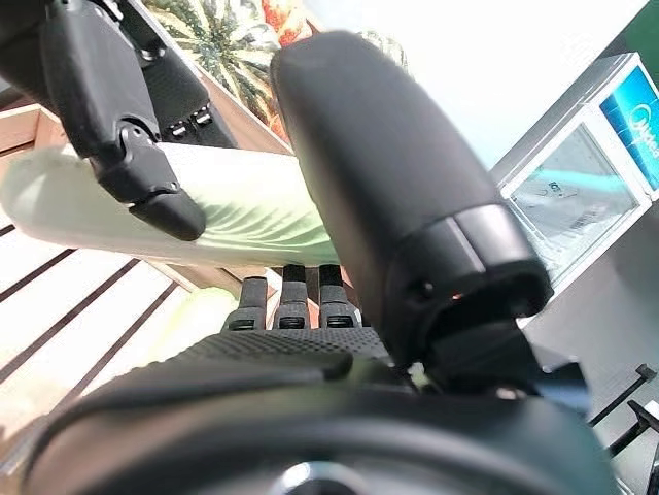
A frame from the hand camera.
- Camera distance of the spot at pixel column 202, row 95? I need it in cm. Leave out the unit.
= 21.4
